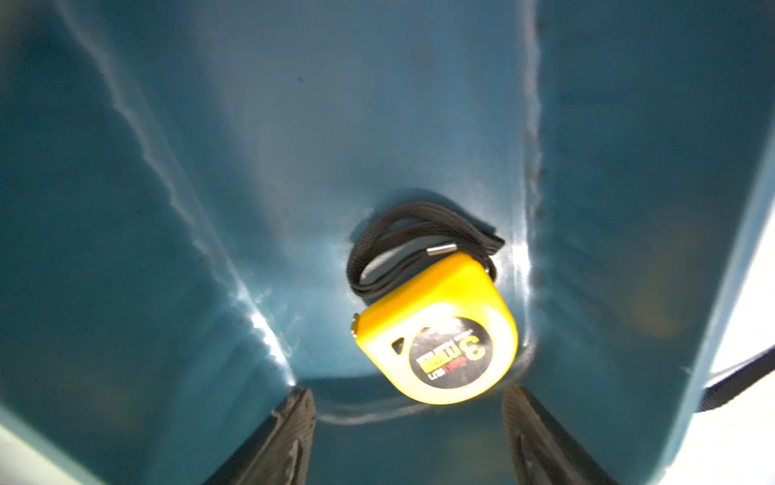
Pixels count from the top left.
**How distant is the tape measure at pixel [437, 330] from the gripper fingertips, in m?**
Approx. 0.025 m.

